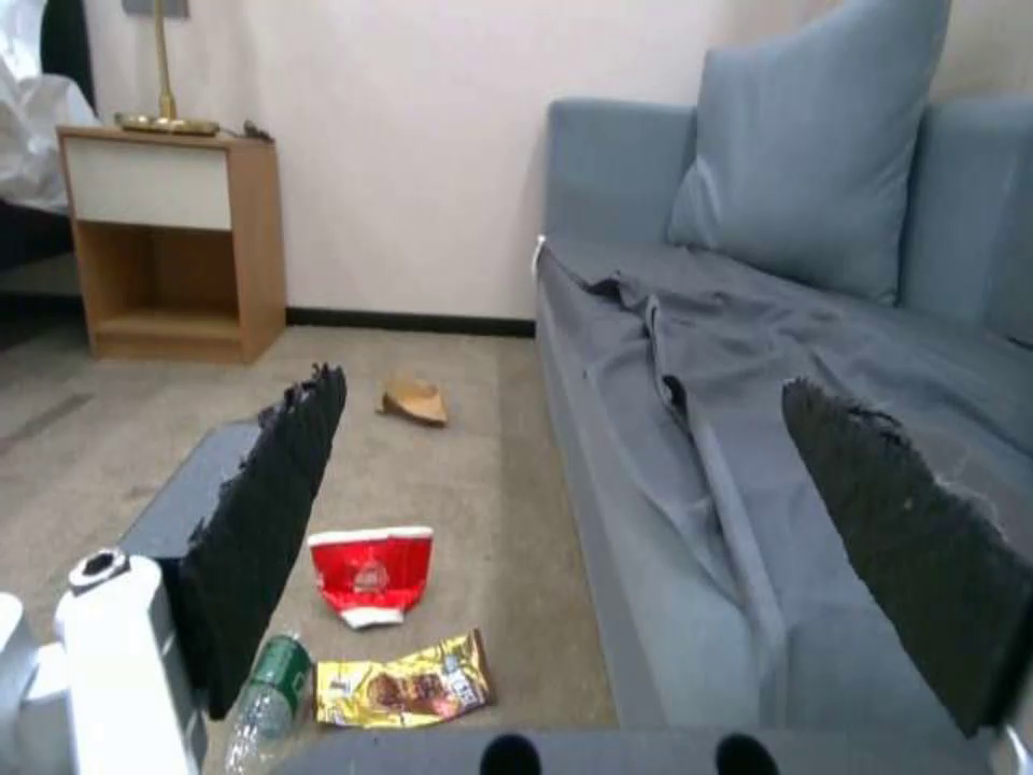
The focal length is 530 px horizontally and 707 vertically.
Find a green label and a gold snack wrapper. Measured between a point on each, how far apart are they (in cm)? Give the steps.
Green label: pixel (285, 663), depth ≈ 58.2 cm
Gold snack wrapper: pixel (436, 685), depth ≈ 65.0 cm
Offset in the image plane ≈ 16.4 cm
Depth offset = 65.0 - 58.2 = 6.8 cm
Total distance = sqrt(offset in the image plane^2 + depth offset^2) = sqrt(16.4^2 + 6.8^2) = 17.8 cm
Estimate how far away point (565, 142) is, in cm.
153.7
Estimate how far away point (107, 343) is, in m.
1.385
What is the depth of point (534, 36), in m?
1.586
